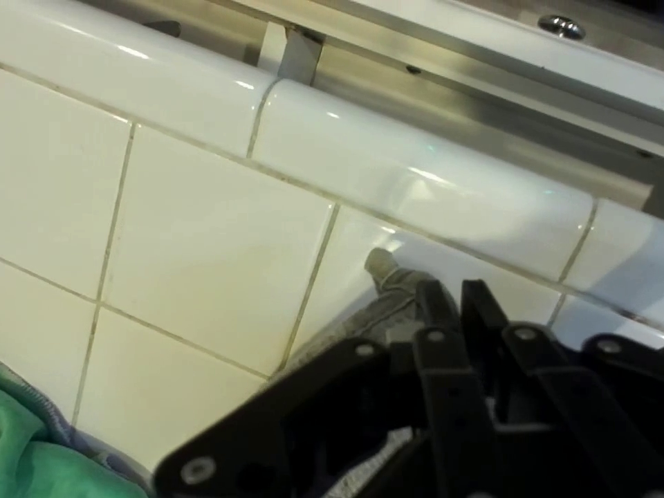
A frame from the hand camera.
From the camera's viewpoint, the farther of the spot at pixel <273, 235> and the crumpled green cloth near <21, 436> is the crumpled green cloth near <21, 436>.
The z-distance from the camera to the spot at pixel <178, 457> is 8.9cm.
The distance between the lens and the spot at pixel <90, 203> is 28.4cm.
